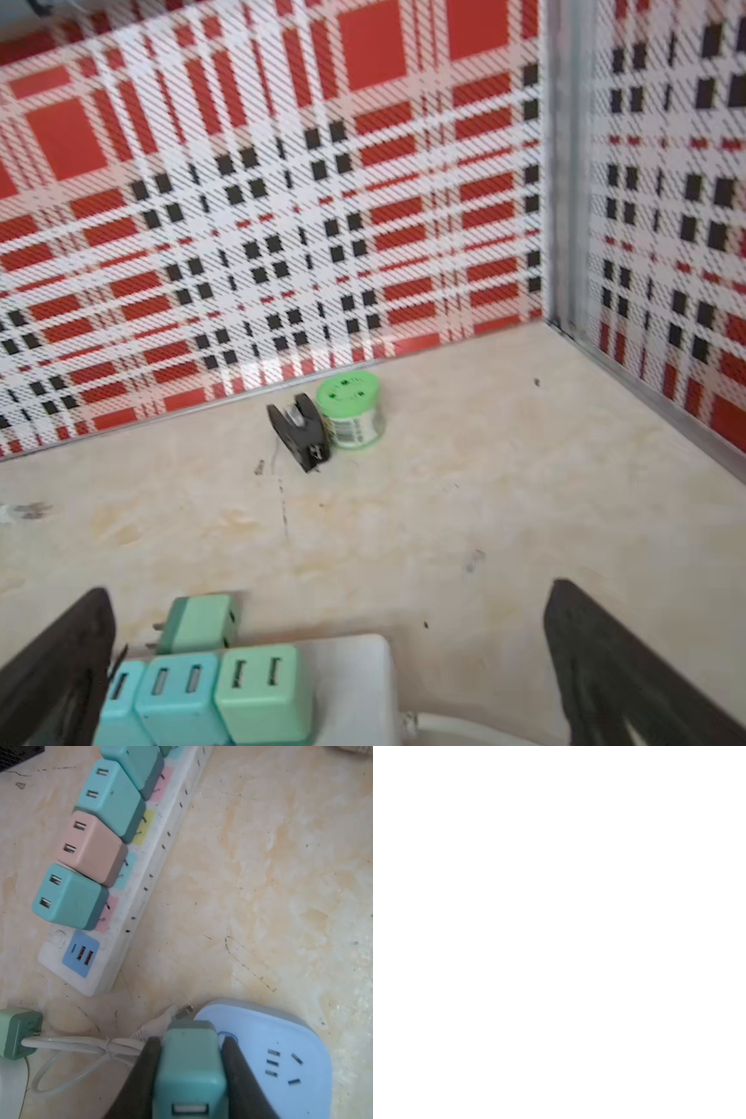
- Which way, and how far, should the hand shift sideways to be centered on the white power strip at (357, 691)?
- right: 1.9 centimetres
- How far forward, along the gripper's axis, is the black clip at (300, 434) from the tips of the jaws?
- 31.2 centimetres
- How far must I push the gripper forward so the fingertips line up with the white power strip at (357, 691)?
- 7.3 centimetres
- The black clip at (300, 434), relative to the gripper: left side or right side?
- left
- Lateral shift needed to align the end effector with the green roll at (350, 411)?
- right: 3.1 centimetres
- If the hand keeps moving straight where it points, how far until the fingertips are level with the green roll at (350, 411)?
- 30.4 centimetres
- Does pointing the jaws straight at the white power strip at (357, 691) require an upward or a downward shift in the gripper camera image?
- down
